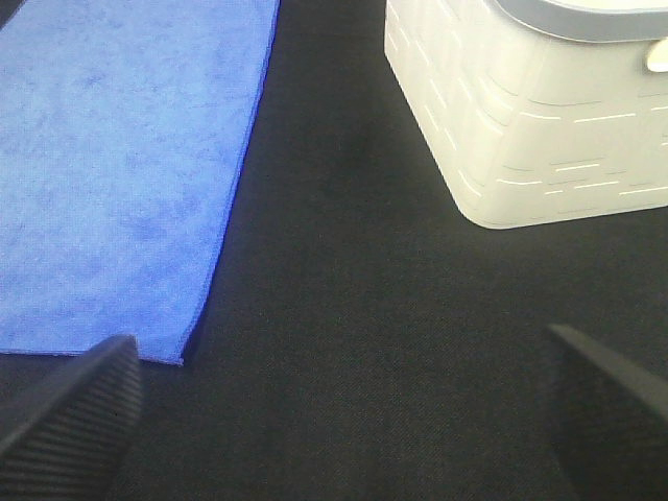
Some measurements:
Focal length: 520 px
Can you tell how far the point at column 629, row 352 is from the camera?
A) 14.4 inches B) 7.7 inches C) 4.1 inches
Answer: A) 14.4 inches
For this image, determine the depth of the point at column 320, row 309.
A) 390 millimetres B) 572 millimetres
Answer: A) 390 millimetres
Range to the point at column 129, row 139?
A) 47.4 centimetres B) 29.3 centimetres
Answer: A) 47.4 centimetres
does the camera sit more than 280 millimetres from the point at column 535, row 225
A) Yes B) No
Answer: A) Yes
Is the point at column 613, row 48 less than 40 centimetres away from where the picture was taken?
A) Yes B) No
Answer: A) Yes
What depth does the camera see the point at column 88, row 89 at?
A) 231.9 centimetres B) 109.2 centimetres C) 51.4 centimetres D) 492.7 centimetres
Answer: C) 51.4 centimetres
